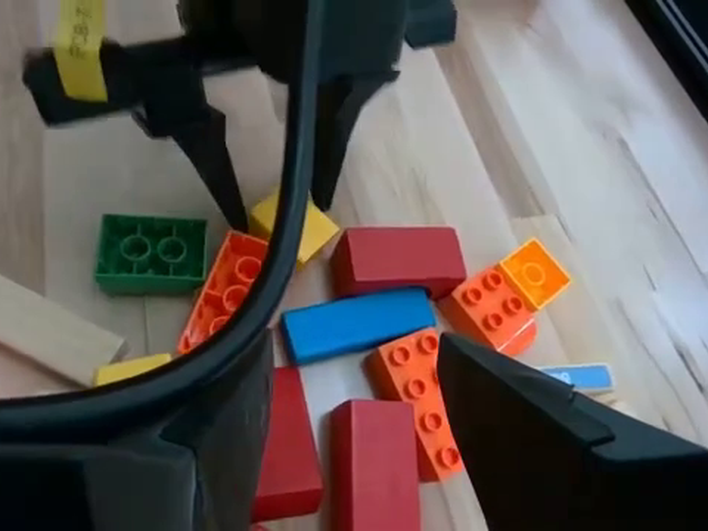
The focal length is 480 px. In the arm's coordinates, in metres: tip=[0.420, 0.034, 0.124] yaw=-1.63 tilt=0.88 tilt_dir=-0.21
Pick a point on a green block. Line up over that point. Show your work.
Green block: at (152, 248)
Spot straight below the gripper: (295, 435)
Gap right in the picture ≈ -0.071 m
Gap up in the picture ≈ 0.081 m
Picture right, in the arm's axes = (cos(yaw), sin(yaw)) = (cos(-1.63), sin(-1.63)) = (-0.059, -0.998)
Picture up, in the arm's axes = (-sin(yaw), cos(yaw)) = (0.998, -0.059)
Move = gap right × picture right + gap up × picture up = -0.071 × (-0.059, -0.998) + 0.081 × (0.998, -0.059) = (0.085, 0.066) m
Target = tip + move = (0.420, 0.034) + (0.085, 0.066) = (0.505, 0.100) m
Distance to move = √(0.085² + 0.066²) = 0.108 m
Lined up already (within 0.02 m)? 0.108 ≥ 0.02, so no
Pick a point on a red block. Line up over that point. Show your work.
Red block: at (375, 487)
Spot straight below the gripper: (295, 435)
Gap right in the picture ≈ 0.030 m
Gap up in the picture ≈ -0.021 m
Picture right, in the arm's axes = (cos(yaw), sin(yaw)) = (cos(-1.63), sin(-1.63)) = (-0.059, -0.998)
Picture up, in the arm's axes = (-sin(yaw), cos(yaw)) = (0.998, -0.059)
Move = gap right × picture right + gap up × picture up = 0.030 × (-0.059, -0.998) + (-0.021) × (0.998, -0.059) = (-0.023, -0.029) m
Target = tip + move = (0.420, 0.034) + (-0.023, -0.029) = (0.397, 0.005) m
Distance to move = √((-0.023)² + (-0.029)²) = 0.037 m
Lined up already (within 0.02 m)? 0.037 ≥ 0.02, so no
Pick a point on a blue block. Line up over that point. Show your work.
Blue block: at (332, 329)
Spot straight below the gripper: (295, 435)
Gap right in the picture ≈ 0.016 m
Gap up in the picture ≈ 0.048 m
Picture right, in the arm's axes = (cos(yaw), sin(yaw)) = (cos(-1.63), sin(-1.63)) = (-0.059, -0.998)
Picture up, in the arm's axes = (-sin(yaw), cos(yaw)) = (0.998, -0.059)
Move = gap right × picture right + gap up × picture up = 0.016 × (-0.059, -0.998) + 0.048 × (0.998, -0.059) = (0.047, -0.019) m
Target = tip + move = (0.420, 0.034) + (0.047, -0.019) = (0.467, 0.015) m
Distance to move = √(0.047² + (-0.019)²) = 0.051 m
Lined up already (within 0.02 m)? 0.051 ≥ 0.02, so no
